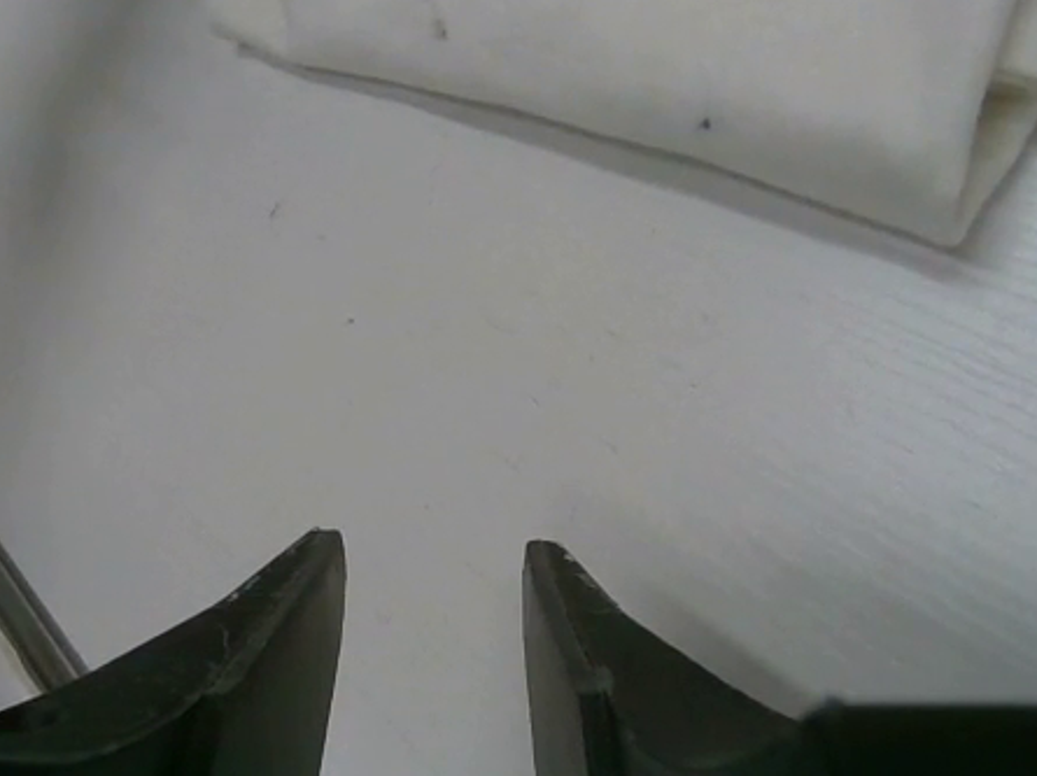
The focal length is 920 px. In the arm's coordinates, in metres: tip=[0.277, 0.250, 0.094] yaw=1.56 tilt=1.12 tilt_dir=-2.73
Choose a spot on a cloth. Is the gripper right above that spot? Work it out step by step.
Cloth: pixel (863, 52)
Going straight down, the gripper lands at: (660, 557)
Error right in the picture ≈ 0.056 m
Error up in the picture ≈ 0.089 m
Picture right, in the arm's axes = (cos(yaw), sin(yaw)) = (cos(1.56), sin(1.56)) = (0.011, 1.000)
Picture up, in the arm's axes = (-sin(yaw), cos(yaw)) = (-1.000, 0.011)
Move = error right × picture right + error up × picture up = 0.056 × (0.011, 1.000) + 0.089 × (-1.000, 0.011) = (-0.088, 0.057) m
Goal = tip + move = (0.277, 0.250) + (-0.088, 0.057) = (0.189, 0.307) m
Length of the move = √((-0.088)² + 0.057²) = 0.105 m
Lined up (within 0.02 m)? 0.105 ≥ 0.02, so no
